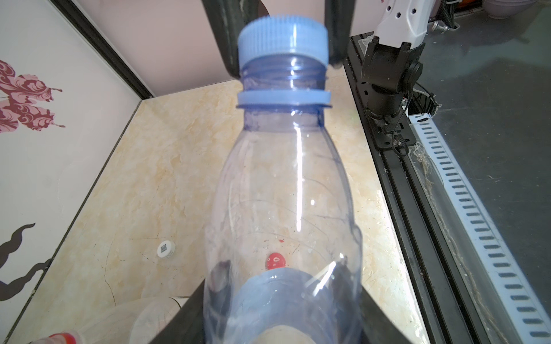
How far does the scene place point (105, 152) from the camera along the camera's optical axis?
0.592 metres

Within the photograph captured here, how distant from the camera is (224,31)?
62 mm

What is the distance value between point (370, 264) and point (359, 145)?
211 mm

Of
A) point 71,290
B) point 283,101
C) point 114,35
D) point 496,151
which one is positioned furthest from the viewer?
point 114,35

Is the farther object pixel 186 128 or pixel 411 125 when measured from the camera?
pixel 186 128

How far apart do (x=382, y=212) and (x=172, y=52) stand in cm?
75.1

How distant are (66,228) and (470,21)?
1168 mm

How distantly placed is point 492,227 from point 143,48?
94.6cm

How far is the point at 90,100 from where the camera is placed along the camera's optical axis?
0.576 meters

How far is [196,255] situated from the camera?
355 mm

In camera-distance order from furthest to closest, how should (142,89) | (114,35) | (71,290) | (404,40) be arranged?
(142,89), (114,35), (71,290), (404,40)

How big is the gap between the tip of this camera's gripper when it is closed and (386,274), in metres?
0.260

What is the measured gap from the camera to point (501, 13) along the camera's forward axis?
0.483m

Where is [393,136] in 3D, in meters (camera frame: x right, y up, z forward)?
(0.227, 0.052, 0.377)

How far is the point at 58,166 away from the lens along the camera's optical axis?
1.603 ft

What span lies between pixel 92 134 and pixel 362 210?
0.753m

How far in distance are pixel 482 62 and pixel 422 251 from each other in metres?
0.448

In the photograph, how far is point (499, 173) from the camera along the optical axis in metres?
0.311

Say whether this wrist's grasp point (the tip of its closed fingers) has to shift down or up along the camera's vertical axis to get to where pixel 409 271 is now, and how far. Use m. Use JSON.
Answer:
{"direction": "down", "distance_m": 0.093}

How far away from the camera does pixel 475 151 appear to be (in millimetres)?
339

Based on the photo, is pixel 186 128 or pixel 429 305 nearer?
pixel 429 305

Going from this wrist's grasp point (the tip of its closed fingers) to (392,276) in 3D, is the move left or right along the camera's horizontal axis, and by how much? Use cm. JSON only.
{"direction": "right", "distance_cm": 16.4}

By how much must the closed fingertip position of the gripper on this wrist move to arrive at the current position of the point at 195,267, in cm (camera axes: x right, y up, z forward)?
(-14.7, -12.1, 24.9)

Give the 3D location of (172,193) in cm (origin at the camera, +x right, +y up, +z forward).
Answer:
(-24.5, -6.2, 44.5)

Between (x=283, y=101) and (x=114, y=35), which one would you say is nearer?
(x=283, y=101)

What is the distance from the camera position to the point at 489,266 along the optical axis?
256 millimetres

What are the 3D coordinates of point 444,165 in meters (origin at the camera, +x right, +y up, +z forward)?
(0.292, -0.002, 0.338)
